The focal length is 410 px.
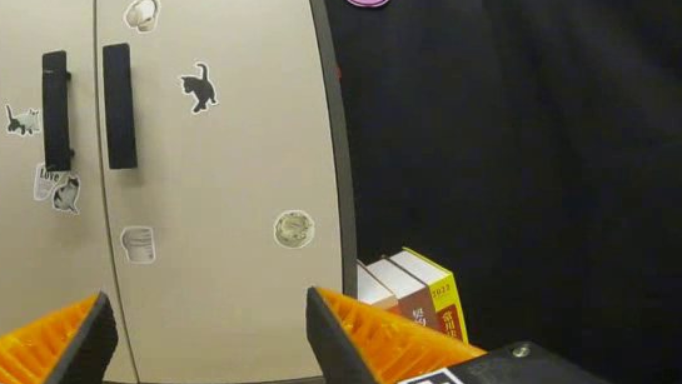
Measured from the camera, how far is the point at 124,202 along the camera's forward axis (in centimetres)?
38.7

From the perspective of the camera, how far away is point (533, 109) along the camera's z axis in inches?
34.78

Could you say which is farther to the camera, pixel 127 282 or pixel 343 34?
pixel 343 34

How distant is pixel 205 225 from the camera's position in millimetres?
413

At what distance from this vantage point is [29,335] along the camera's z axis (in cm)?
9.5

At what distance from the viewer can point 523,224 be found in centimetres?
93.6

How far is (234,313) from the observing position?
0.44 metres

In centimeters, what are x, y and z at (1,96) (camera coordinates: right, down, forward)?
(-39.7, -11.3, 33.5)

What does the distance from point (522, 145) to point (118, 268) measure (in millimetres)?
898

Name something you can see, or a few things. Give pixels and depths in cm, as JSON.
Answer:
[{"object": "pale shoe cabinet", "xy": [202, 173], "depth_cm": 40.3}]

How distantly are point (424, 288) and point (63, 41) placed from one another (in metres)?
0.57

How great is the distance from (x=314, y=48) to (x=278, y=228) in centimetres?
22.8

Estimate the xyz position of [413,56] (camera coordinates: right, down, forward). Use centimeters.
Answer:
(19.2, -35.2, 91.4)

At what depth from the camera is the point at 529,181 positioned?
3.007 ft

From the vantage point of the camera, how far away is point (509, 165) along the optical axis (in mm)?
951

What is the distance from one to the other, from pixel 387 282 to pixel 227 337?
22.6 cm
